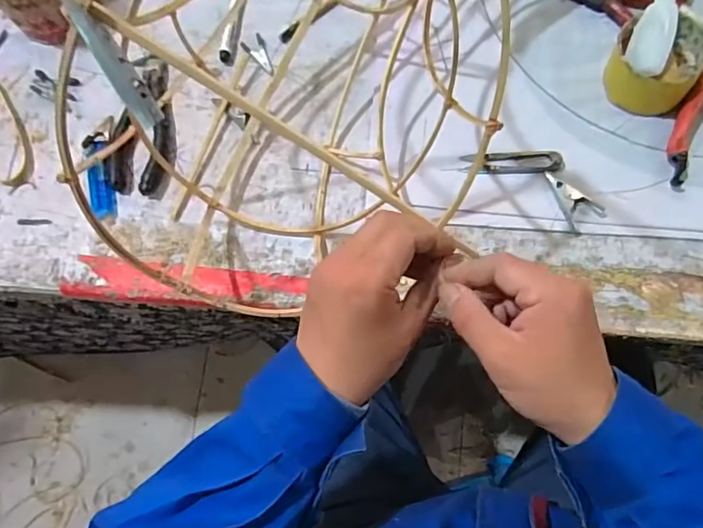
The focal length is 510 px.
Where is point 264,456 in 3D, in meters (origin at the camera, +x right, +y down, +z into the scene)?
(-0.052, 0.119, 0.314)

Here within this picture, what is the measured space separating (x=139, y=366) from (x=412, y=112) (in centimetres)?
96.3

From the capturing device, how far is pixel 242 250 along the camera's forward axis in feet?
1.63

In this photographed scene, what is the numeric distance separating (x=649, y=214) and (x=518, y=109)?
0.16 metres

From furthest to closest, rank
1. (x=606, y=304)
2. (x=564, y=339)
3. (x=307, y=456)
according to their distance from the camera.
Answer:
(x=606, y=304) → (x=307, y=456) → (x=564, y=339)

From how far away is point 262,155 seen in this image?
52.6 cm

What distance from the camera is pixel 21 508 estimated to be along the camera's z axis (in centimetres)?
118.7

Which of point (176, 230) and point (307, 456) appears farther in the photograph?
point (176, 230)

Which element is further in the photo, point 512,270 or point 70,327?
point 70,327

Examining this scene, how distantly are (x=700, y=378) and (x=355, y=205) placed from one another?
0.94 metres

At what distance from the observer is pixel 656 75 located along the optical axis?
438 millimetres

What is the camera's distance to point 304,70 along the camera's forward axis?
0.56m

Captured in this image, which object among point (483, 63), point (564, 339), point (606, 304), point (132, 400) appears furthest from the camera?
point (132, 400)

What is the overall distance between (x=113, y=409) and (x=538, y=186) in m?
1.13

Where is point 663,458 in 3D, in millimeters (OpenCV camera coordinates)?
(180, 112, 264)

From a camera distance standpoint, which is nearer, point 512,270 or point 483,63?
point 512,270

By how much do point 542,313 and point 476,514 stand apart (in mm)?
185

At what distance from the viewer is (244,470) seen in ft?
1.03

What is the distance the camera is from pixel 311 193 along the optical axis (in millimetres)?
504

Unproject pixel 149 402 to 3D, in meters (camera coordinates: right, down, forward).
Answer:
(-0.457, 0.326, 1.235)

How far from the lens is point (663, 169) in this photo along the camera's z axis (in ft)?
1.49

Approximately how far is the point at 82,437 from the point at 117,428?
72 millimetres

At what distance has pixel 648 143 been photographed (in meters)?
0.47
